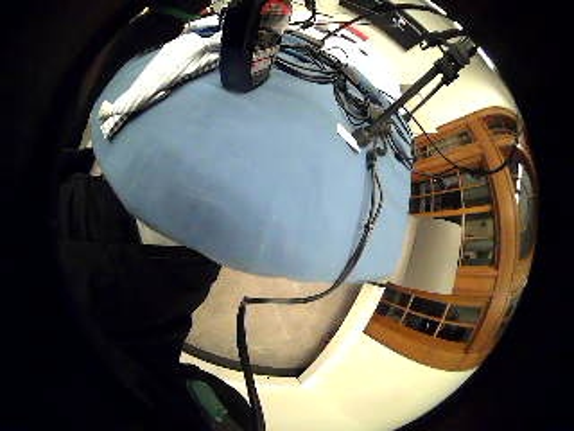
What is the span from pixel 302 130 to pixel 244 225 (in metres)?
0.145

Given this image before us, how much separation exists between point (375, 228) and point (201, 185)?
268mm

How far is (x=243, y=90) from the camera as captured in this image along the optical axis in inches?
5.67

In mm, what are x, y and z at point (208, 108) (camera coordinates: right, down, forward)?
(-106, -127, 130)

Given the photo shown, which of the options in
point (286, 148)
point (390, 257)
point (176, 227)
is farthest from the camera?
point (390, 257)

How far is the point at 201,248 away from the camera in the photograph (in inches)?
4.92

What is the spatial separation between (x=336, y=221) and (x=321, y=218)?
0.024 metres

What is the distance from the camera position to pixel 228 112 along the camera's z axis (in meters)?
0.139

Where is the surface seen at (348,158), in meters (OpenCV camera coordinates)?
(0.091, -0.077, 0.197)

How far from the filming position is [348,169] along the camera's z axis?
0.195 meters

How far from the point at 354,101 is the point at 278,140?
8.02 inches

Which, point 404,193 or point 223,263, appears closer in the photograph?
point 223,263

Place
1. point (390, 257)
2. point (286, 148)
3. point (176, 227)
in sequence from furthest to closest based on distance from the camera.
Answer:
point (390, 257)
point (286, 148)
point (176, 227)

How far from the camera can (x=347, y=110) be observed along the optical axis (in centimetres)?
19.9

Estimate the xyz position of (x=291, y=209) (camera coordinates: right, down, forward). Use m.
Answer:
(0.000, 0.002, 0.159)

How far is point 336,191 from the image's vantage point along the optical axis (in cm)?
18.3

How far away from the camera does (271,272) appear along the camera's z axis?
0.148 m

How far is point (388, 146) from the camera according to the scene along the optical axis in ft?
0.852

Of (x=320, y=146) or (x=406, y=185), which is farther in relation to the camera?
(x=406, y=185)

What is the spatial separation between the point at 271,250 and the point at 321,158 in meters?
0.136

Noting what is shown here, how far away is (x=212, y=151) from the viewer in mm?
133

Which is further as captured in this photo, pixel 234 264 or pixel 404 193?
pixel 404 193
